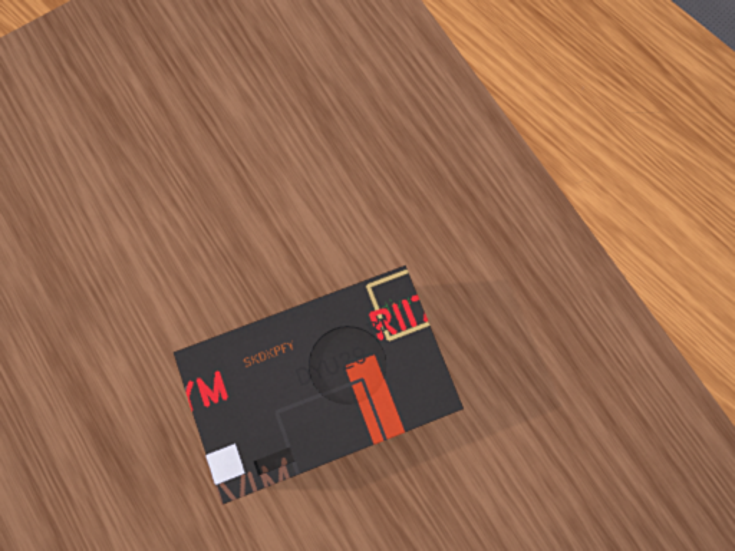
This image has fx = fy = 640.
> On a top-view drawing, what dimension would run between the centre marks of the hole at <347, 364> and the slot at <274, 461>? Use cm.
5.7
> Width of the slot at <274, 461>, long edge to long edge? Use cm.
0.7
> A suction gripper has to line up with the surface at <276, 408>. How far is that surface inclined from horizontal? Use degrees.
0
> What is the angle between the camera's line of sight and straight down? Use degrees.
12
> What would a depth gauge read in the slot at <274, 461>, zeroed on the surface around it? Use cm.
0.9
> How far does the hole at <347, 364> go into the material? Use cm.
0.6
